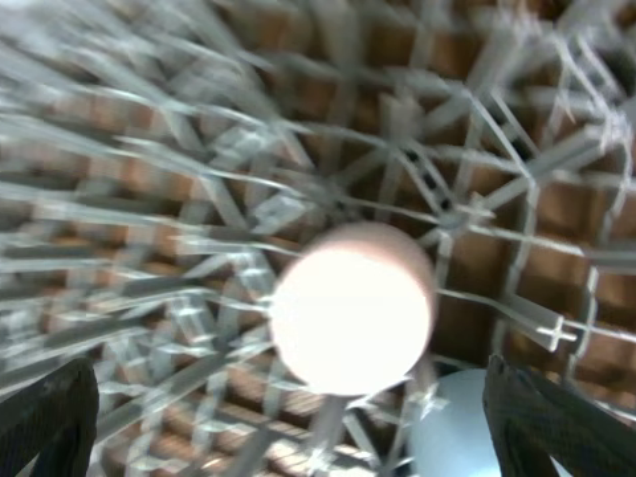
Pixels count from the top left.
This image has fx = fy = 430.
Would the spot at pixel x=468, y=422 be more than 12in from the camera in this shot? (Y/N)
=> N
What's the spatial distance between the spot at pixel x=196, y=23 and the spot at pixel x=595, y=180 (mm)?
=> 252mm
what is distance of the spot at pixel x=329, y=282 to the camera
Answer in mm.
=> 160mm
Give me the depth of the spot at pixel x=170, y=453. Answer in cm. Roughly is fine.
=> 28cm
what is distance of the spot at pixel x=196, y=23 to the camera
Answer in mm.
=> 273mm
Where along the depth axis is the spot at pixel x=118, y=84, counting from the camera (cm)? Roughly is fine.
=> 28cm
